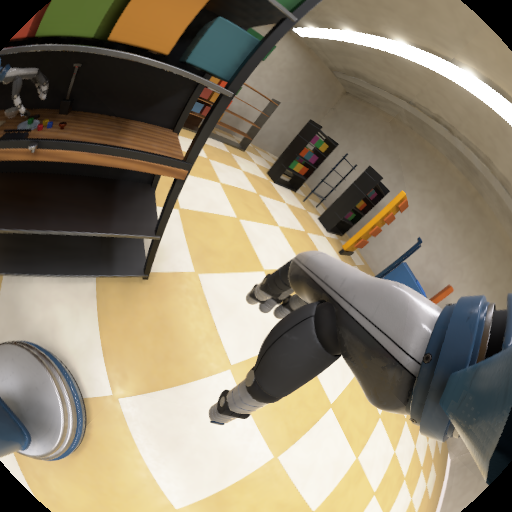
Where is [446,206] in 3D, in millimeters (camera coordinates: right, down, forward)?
(5024, -1306, 3356)

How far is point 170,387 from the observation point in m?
0.913

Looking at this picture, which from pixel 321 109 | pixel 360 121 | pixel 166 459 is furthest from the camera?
pixel 321 109

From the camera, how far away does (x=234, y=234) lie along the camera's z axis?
223.7 cm

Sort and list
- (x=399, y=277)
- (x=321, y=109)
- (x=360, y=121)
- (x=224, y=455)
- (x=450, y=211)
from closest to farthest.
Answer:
(x=224, y=455)
(x=399, y=277)
(x=450, y=211)
(x=360, y=121)
(x=321, y=109)

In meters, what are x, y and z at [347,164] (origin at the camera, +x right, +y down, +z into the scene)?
(3.017, -3.017, 5.550)

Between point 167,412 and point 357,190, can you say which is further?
point 357,190

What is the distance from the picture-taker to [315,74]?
4.365 meters

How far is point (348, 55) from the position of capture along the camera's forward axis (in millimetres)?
2706

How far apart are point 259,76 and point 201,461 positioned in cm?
730.5

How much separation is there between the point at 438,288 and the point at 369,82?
593.7 cm

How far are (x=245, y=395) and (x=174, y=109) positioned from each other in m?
1.279

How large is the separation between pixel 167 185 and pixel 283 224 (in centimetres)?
189.5

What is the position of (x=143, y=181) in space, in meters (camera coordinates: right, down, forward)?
(-0.782, -0.518, 1.151)

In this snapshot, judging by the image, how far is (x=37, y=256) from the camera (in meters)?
0.711

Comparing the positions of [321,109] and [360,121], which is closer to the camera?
[360,121]

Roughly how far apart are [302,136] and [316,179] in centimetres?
287.8

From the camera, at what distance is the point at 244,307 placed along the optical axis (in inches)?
65.17

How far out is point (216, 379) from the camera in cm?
111.0

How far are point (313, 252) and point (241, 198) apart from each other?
2.908m

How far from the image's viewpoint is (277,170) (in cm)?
435.2

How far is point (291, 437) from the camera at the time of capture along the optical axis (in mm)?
1038

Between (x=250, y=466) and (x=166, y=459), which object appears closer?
(x=166, y=459)
